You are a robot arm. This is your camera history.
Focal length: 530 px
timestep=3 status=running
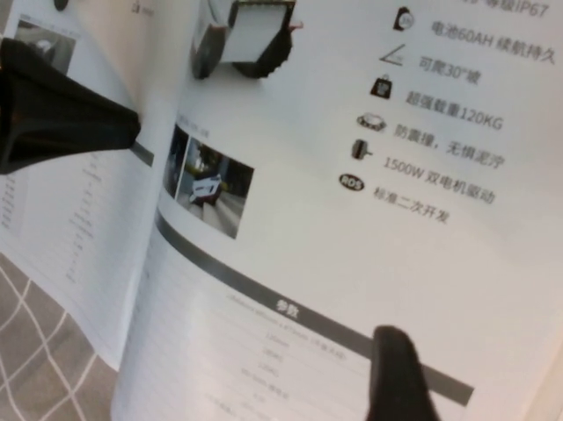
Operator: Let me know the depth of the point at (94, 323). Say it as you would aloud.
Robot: three hundred thirty-one millimetres
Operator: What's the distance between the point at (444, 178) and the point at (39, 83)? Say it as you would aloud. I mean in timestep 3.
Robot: one hundred ninety-five millimetres
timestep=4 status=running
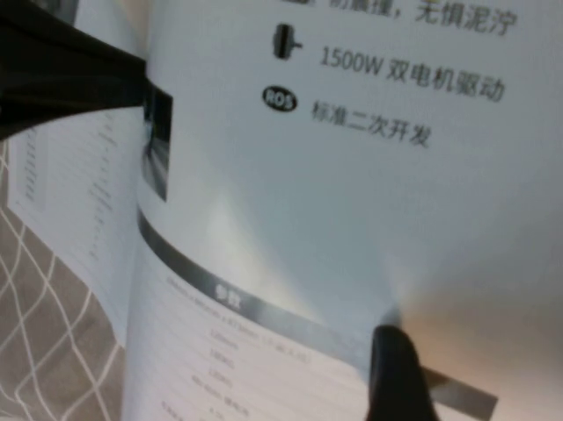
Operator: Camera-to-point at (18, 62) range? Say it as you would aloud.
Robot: two hundred twelve millimetres
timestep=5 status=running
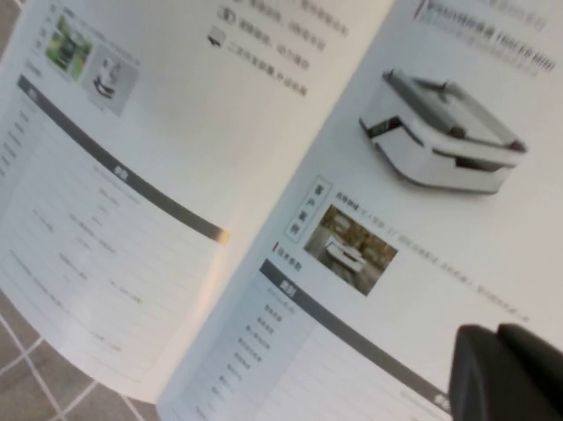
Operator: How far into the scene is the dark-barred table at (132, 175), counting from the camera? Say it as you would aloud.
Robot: two hundred eighty-seven millimetres
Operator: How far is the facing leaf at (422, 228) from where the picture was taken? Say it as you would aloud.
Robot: two hundred forty-seven millimetres
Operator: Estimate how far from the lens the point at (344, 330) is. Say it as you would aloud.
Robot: two hundred sixty-one millimetres
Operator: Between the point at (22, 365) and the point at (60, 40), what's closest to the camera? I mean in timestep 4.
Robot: the point at (60, 40)
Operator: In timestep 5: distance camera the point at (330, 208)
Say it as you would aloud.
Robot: two hundred sixty-two millimetres
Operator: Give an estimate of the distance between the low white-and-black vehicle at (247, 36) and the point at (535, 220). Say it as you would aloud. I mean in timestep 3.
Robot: one hundred thirty-four millimetres
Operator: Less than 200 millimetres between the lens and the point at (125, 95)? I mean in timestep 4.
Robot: nope
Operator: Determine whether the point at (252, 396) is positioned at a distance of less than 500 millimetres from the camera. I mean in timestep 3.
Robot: yep
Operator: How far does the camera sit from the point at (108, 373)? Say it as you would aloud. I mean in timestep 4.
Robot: three hundred eighteen millimetres
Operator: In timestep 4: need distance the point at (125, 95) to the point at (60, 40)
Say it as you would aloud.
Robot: thirty-five millimetres
